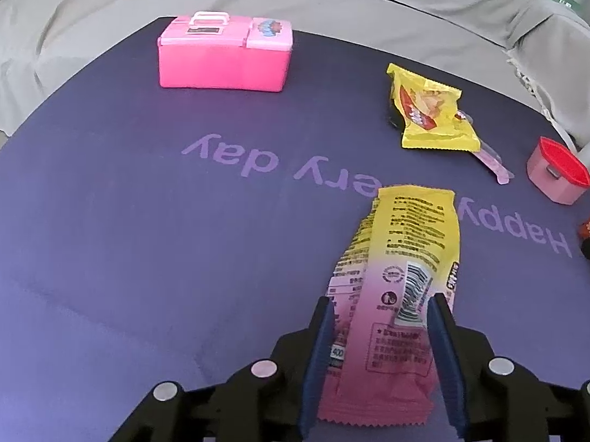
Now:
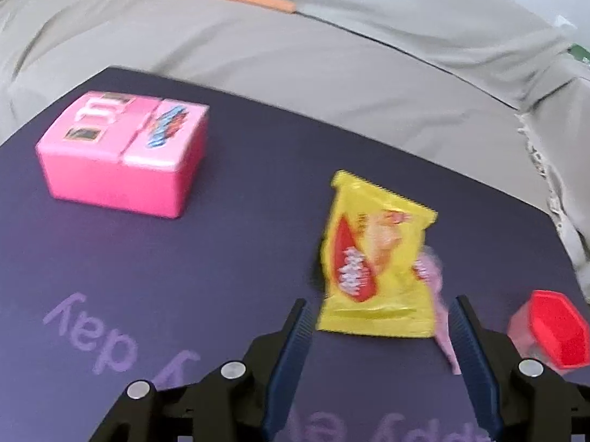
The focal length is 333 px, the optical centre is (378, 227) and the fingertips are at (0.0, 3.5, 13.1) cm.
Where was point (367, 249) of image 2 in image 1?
[420, 108]
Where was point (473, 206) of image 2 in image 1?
[484, 98]
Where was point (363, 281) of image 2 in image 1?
[425, 122]
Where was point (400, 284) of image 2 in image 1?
[451, 121]
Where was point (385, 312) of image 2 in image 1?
[445, 135]
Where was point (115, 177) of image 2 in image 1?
[237, 59]
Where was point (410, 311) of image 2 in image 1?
[462, 134]
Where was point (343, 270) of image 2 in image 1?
[410, 114]
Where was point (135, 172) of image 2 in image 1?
[256, 53]
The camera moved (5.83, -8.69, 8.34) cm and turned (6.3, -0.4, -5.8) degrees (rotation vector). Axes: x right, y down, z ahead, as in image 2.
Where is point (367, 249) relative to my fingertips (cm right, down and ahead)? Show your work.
Match in image 1: (420, 108)
Lens distortion: too large to triangulate
Depth by eye ≈ 21.4 cm
Right of the camera = (x − centre x) × depth / focal length = (367 − 378) × 21.4 / 333 = -0.7 cm
Down from the camera = (y − centre y) × depth / focal length = (249 − 227) × 21.4 / 333 = 1.4 cm
From the fingertips = (right, down, depth) − fingertips = (-0.7, 1.4, 21.4) − (0.0, 3.5, 13.1) = (-0.7, -2.1, 8.3) cm
Would the fingertips close on that exact spot? no
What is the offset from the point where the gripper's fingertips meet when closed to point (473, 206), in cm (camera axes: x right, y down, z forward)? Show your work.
Match in image 1: (484, 98)
Lens distortion: too large to triangulate
Depth by eye ≈ 32.9 cm
Right of the camera ≈ 9.7 cm
Down from the camera ≈ -2.1 cm
From the fingertips = (right, down, depth) − fingertips = (9.7, -2.1, 32.9) − (0.0, 3.5, 13.1) = (9.7, -5.6, 19.8) cm
Would the fingertips close on that exact spot? no
